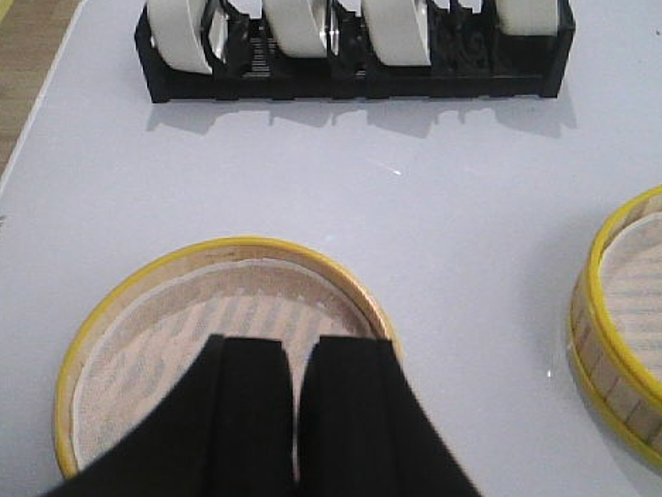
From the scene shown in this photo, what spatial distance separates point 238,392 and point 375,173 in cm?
53.6

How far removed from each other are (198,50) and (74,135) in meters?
0.149

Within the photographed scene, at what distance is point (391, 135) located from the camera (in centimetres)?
65.3

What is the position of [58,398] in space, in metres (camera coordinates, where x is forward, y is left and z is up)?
(0.429, 0.170, -0.093)

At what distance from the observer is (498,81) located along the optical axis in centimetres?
66.2

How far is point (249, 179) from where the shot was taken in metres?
0.625

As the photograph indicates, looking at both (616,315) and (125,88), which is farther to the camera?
(125,88)

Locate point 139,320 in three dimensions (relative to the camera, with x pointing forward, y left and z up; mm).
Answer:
(500, 139, -52)

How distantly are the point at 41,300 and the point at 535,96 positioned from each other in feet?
1.588

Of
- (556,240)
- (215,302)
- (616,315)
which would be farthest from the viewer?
(556,240)

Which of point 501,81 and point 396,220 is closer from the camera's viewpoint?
point 396,220

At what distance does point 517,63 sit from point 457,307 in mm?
268

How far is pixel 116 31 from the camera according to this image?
0.769 meters

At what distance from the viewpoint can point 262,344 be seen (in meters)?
0.112

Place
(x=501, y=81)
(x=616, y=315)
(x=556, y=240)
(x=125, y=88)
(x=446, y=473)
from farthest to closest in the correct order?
1. (x=125, y=88)
2. (x=501, y=81)
3. (x=556, y=240)
4. (x=616, y=315)
5. (x=446, y=473)

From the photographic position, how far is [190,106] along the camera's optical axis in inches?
27.09

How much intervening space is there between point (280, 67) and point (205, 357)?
60.5 cm

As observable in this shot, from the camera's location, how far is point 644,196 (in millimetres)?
508

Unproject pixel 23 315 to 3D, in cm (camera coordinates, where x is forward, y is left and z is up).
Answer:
(54.4, 24.4, -5.3)

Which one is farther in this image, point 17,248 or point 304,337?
point 17,248

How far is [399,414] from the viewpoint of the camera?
0.313 feet

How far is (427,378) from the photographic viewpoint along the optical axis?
498mm

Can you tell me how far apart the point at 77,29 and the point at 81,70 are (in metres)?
0.078
